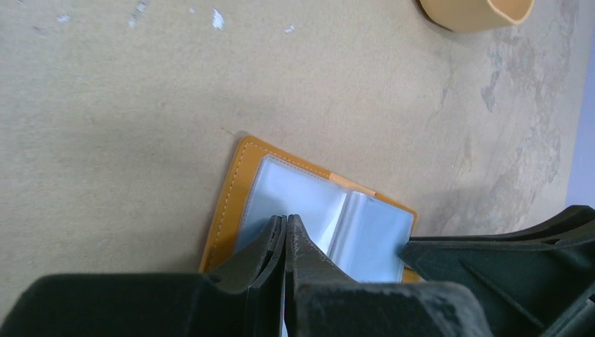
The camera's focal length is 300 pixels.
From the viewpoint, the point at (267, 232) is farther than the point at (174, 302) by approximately 8 centimetres.
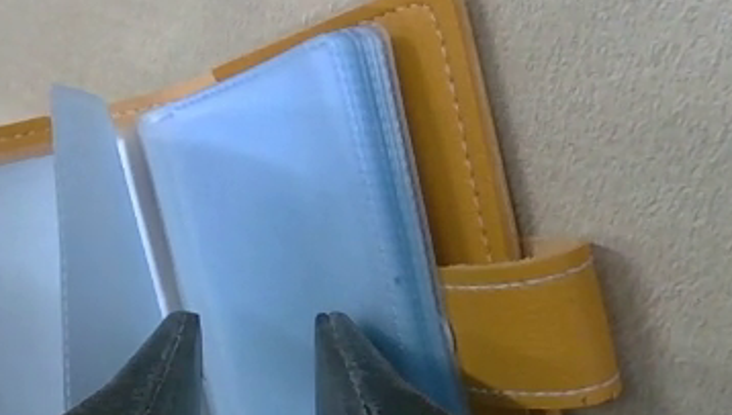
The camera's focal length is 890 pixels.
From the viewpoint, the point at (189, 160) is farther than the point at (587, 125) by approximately 4 centimetres.
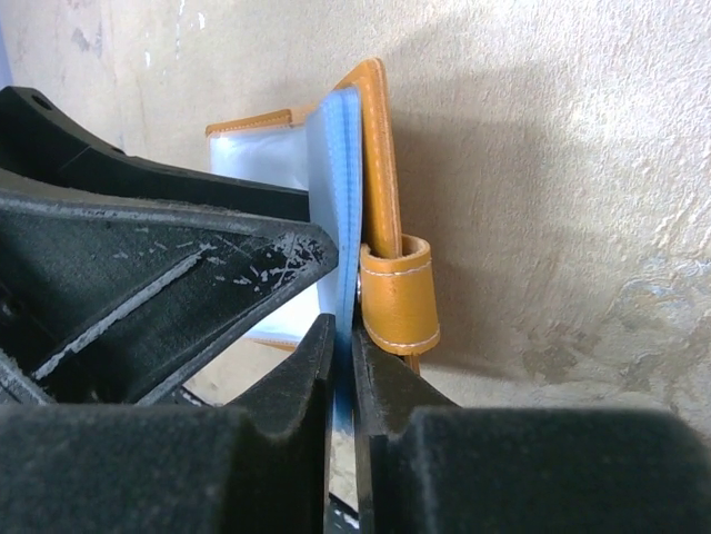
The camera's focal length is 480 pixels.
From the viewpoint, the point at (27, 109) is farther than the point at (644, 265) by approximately 5 centimetres.
